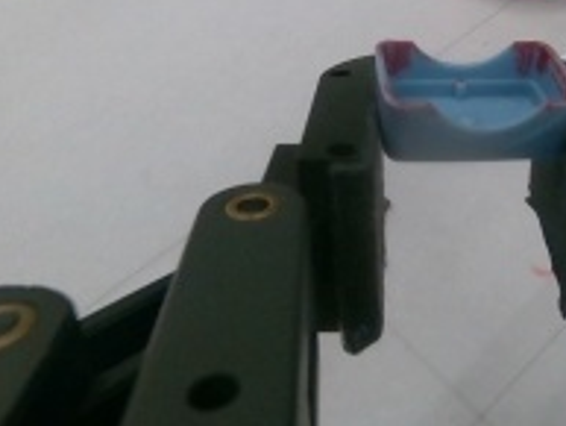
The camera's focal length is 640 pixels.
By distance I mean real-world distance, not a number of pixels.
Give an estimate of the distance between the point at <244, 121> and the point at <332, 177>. About 13.6 cm
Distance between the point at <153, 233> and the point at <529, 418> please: About 11.4 cm
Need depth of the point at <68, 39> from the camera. About 25.4 cm
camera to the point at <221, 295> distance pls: About 6.5 cm
